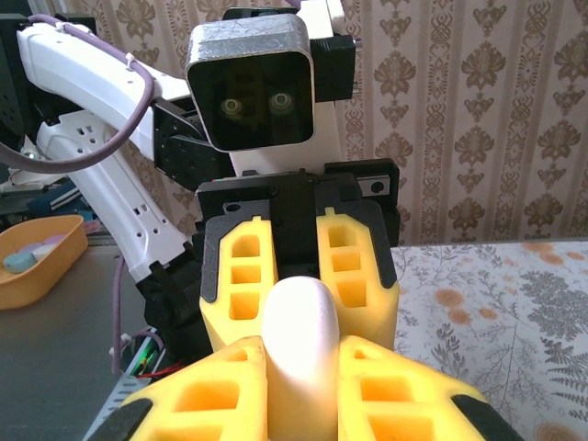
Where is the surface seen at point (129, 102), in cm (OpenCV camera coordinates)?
(-13.9, -9.8, 29.6)

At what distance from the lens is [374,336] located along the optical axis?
11.2 cm

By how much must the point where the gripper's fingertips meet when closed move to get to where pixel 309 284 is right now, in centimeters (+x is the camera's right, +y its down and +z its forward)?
(0.2, -1.9, 0.1)

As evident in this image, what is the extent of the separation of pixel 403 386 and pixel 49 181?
1.275 m

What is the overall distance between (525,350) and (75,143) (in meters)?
0.562

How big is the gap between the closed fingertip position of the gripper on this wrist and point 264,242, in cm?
5.2

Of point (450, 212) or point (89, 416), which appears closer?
point (89, 416)

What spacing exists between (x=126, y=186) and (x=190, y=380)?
36.9cm

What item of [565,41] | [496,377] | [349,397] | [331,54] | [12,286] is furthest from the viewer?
[12,286]

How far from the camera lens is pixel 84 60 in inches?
12.18

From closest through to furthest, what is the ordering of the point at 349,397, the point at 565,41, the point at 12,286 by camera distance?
the point at 349,397
the point at 565,41
the point at 12,286

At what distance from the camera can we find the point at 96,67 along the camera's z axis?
0.306m

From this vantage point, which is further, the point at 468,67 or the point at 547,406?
the point at 468,67

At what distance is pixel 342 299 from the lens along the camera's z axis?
12.4 cm

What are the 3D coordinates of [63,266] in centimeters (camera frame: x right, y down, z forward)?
(-45.8, 9.2, 69.8)

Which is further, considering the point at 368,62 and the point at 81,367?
the point at 368,62

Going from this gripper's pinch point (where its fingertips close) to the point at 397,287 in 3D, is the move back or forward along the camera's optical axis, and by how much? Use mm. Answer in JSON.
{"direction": "forward", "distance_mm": 25}

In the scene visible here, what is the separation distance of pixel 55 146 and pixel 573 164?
80.1 cm

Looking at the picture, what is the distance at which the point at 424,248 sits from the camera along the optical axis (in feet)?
2.120

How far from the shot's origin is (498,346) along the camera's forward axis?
437 millimetres

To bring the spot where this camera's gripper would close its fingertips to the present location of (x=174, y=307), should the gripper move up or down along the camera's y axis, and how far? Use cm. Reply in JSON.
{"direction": "down", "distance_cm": 6.1}

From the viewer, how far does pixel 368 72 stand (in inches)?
23.85

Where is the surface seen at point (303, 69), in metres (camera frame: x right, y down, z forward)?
(0.002, -0.049, 0.115)

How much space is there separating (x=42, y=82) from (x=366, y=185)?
338 mm

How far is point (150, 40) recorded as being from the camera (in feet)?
2.063

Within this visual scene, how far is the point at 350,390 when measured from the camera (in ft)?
0.214

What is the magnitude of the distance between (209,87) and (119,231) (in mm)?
327
